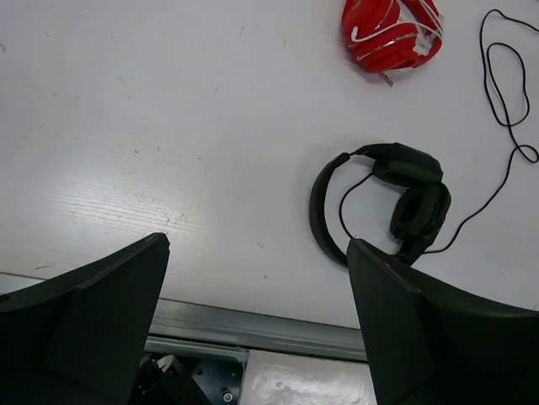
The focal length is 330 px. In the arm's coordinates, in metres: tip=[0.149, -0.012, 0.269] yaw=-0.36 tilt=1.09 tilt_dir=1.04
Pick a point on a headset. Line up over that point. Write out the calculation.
Headset: pixel (419, 211)
Where the gripper would land: (197, 257)
Offset right in the image ~ 0.276 m
Offset up in the image ~ 0.063 m
Image right, in the arm's axes = (cos(yaw), sin(yaw)) = (cos(-0.36), sin(-0.36)) = (0.936, -0.352)
Image up, in the arm's axes = (-sin(yaw), cos(yaw)) = (0.352, 0.936)
Move = offset right * image right + offset up * image up = 0.276 * (0.936, -0.352) + 0.063 * (0.352, 0.936) = (0.281, -0.038) m
Goal = tip + move = (0.149, -0.012) + (0.281, -0.038) = (0.430, -0.050) m
Distance to move = sqrt(0.281**2 + (-0.038)**2) = 0.284 m
Lined up already (within 0.02 m)? 0.284 >= 0.02, so no
